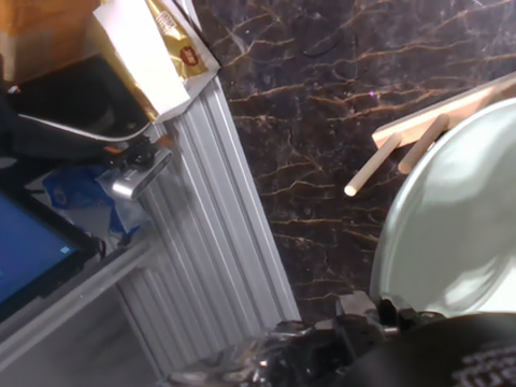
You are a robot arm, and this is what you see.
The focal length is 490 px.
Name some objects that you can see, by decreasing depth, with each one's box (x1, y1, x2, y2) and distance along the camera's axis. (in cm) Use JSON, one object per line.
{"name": "blue plastic package", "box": [43, 166, 148, 236], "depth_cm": 69.4}
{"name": "gold snack package", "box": [92, 0, 219, 123], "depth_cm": 46.7}

